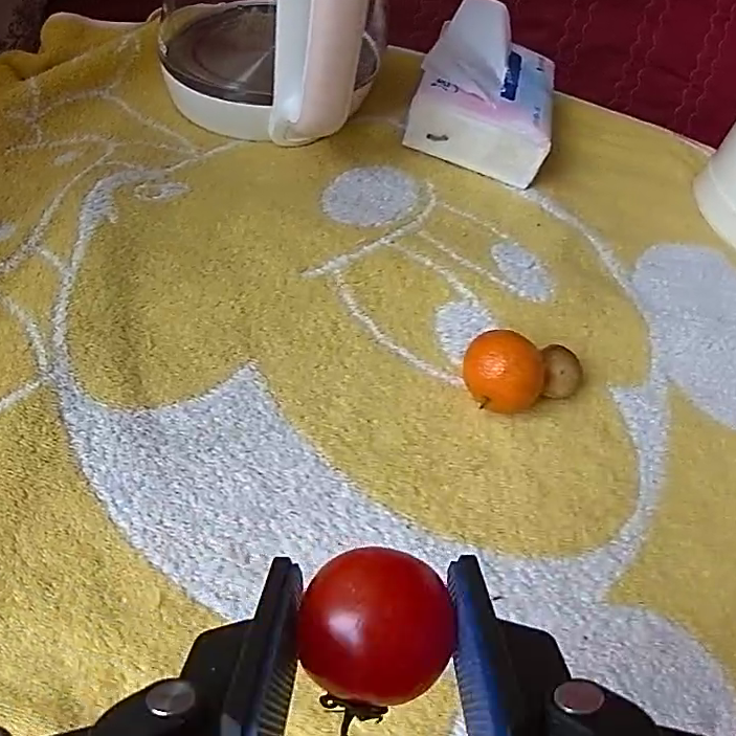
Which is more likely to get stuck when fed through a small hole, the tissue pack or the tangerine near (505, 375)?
The tissue pack
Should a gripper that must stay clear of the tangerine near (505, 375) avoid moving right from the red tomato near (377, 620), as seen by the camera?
Yes
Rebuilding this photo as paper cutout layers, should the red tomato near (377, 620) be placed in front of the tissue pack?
Yes
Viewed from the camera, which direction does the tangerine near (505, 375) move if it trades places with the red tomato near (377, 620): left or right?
Left
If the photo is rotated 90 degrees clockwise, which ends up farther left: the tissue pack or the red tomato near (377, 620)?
The red tomato
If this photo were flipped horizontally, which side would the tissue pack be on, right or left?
Left
